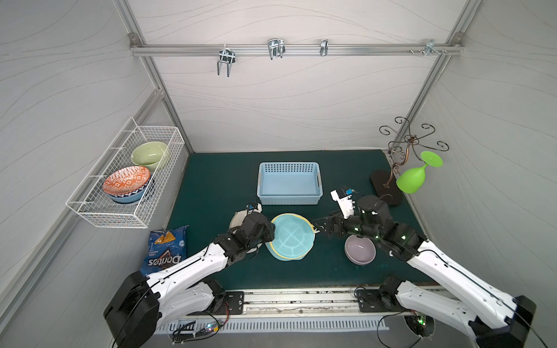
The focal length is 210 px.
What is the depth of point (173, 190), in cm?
107.8
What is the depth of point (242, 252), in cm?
59.5
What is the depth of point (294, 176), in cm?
110.8
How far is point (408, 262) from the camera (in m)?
0.517
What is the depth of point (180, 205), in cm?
101.5
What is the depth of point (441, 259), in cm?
47.6
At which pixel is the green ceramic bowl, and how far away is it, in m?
(149, 154), 0.749 m
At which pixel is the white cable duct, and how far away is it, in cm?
(227, 325), 71.4 cm
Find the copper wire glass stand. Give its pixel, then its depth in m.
(396, 148), 1.234 m
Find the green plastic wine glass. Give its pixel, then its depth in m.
(410, 180), 0.816 m
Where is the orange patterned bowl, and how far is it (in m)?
(140, 175), 0.661 m
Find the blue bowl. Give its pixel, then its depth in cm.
(135, 198), 58.5 cm
